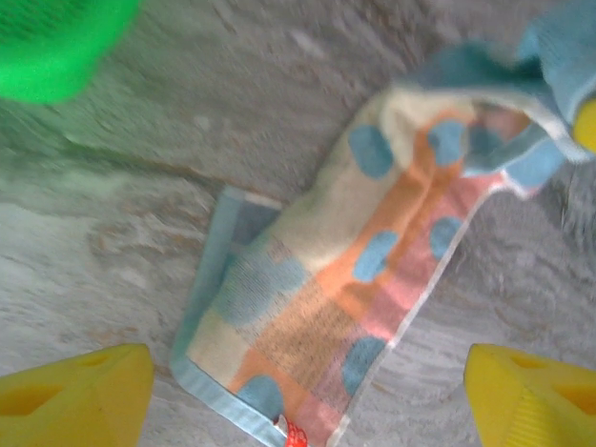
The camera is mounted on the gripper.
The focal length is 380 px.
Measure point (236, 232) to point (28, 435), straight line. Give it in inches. I get 8.1 inches.
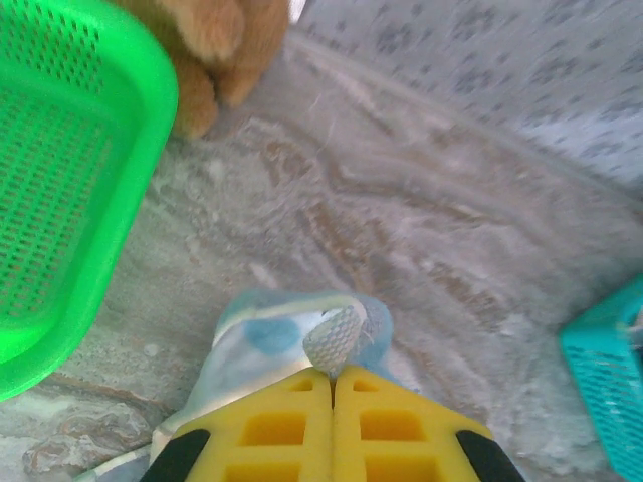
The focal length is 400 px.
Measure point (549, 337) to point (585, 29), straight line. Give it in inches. I get 13.8 inches.
